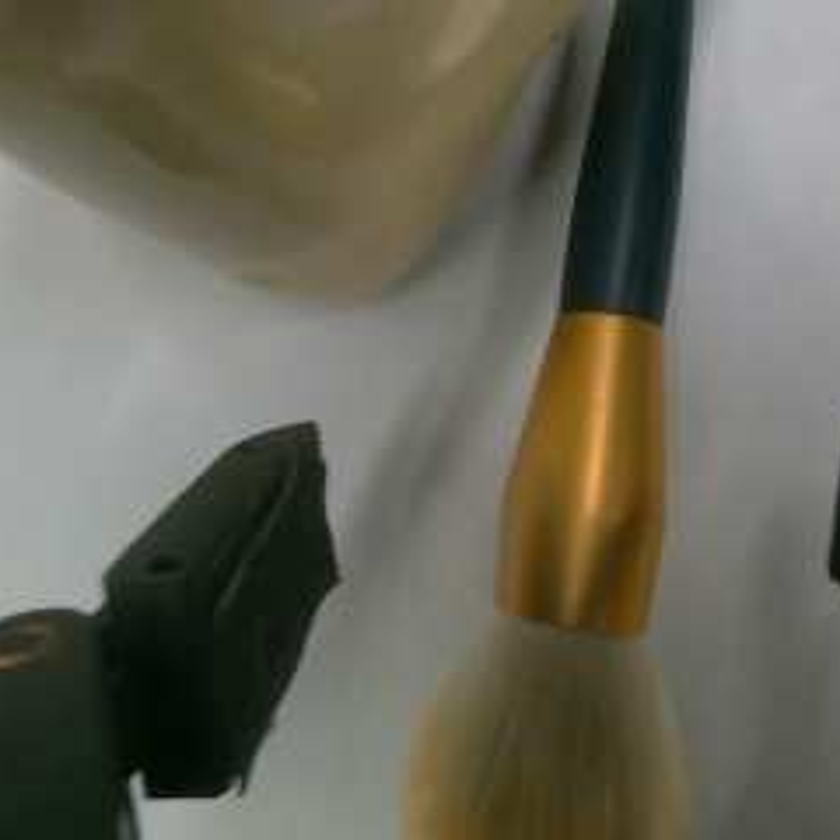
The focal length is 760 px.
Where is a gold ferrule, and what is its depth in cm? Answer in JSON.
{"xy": [582, 505], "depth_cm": 10.7}
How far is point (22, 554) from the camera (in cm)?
13.2
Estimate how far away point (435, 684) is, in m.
0.131
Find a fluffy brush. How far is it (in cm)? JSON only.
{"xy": [547, 761], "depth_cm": 9.5}
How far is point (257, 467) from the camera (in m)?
0.085
